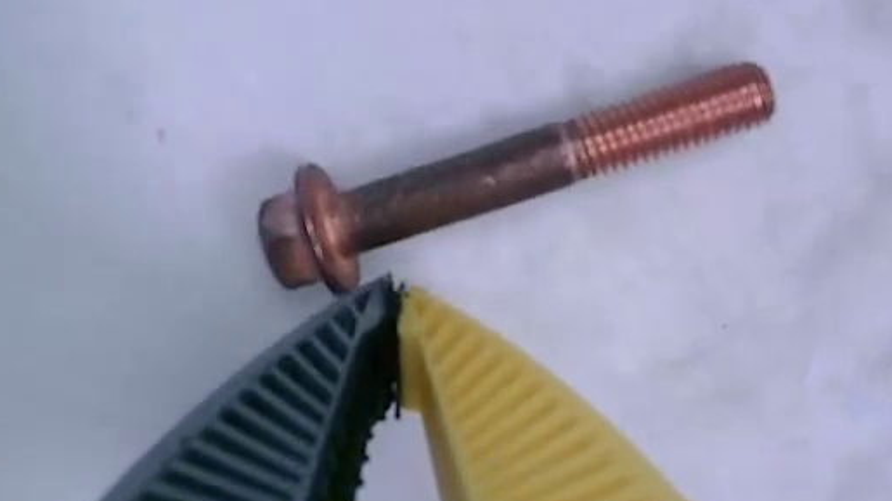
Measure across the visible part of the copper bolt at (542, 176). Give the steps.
Physical size ≈ 7.2 cm
Edges: (262, 243), (729, 132)
Apparent size = sqrt((729 - 262)^2 + (243 - 132)^2) = 480 px
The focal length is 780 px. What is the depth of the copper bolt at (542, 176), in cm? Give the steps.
Distance = focal length * physical size / apparent size = 780 * 7.2 / 480 = 11.7 cm
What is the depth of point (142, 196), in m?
0.13
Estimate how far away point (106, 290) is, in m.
0.13
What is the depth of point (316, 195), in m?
0.12
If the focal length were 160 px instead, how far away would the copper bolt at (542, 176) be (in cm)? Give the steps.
Distance = focal length * physical size / apparent size = 160 * 7.2 / 480 = 2.4 cm
